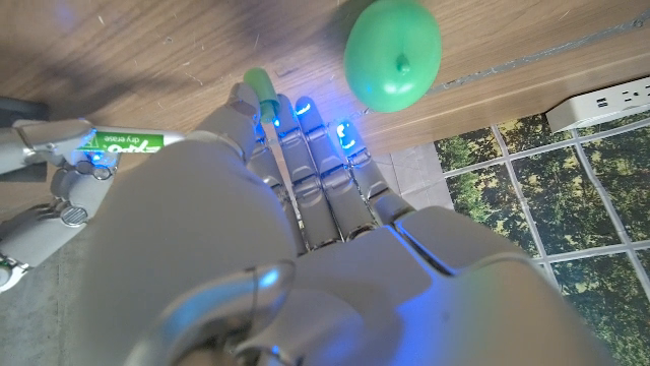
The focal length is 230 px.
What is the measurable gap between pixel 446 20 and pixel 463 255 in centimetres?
21.2

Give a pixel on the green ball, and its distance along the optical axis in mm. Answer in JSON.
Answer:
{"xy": [393, 55], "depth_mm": 149}

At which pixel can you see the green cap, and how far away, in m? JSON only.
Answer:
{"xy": [262, 89], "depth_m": 0.128}

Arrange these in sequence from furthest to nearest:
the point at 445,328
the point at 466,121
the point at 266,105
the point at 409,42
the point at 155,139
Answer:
the point at 466,121 > the point at 155,139 > the point at 409,42 > the point at 266,105 > the point at 445,328

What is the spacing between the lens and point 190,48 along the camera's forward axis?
176 mm

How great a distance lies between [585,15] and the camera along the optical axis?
219mm

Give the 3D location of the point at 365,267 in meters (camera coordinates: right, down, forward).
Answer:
(0.013, 0.021, 0.065)

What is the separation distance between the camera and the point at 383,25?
148 mm

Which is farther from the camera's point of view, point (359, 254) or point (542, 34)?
point (542, 34)

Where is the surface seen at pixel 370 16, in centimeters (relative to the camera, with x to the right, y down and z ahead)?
(3.4, -10.5, 15.2)

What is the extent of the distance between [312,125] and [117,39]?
0.152 meters

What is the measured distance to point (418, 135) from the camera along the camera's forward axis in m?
0.481

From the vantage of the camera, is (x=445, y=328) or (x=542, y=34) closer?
(x=445, y=328)

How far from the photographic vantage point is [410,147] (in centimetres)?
55.4

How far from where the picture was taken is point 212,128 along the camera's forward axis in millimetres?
85

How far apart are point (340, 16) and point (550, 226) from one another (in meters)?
0.552

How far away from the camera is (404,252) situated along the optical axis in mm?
66

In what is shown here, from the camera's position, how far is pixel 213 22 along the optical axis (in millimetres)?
159

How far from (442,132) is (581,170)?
266 mm
